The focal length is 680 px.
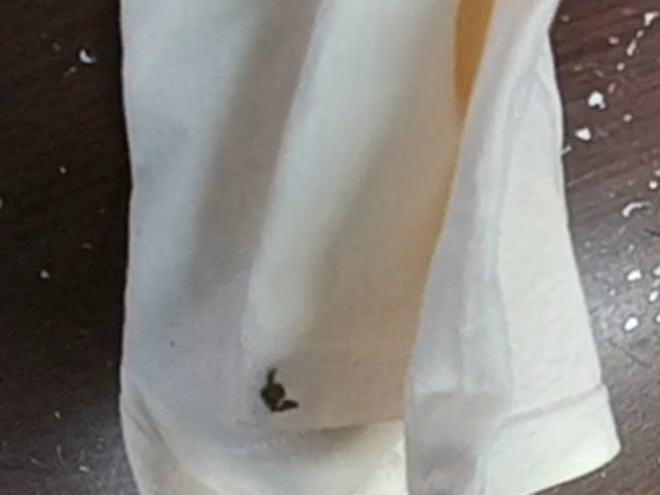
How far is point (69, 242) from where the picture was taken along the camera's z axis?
152 millimetres

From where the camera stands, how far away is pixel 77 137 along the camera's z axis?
5.90 inches

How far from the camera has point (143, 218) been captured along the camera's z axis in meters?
0.14

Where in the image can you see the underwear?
[324,135]

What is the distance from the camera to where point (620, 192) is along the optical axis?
0.16m

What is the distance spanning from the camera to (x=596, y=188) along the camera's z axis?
0.16 meters

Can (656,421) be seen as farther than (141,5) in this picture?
Yes

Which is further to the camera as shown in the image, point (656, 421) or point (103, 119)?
point (656, 421)

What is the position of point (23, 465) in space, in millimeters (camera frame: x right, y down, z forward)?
(-80, 56, 157)

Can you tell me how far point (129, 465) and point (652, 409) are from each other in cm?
14.1

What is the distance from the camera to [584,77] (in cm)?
16.0

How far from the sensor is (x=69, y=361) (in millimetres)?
155

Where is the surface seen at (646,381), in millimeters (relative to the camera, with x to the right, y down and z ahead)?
(87, 39, 171)

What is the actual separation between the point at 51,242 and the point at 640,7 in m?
0.16

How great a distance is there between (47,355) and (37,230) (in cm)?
3.0

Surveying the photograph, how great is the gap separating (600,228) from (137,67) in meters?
0.12

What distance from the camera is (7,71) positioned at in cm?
14.6
